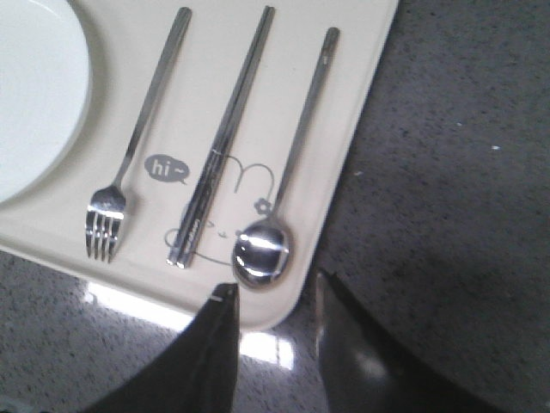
distance camera to the spot at pixel x=73, y=243 - 0.286 m
distance from camera to the spot at pixel x=393, y=395 - 0.064 m
estimated 3D distance, the spot at pixel x=226, y=40 to the spot at pixel x=15, y=295 - 0.226 m
camera depth of the spot at pixel x=226, y=40 - 0.301 m
line length the spot at pixel x=438, y=175 to the spot at pixel x=306, y=336 - 0.133 m
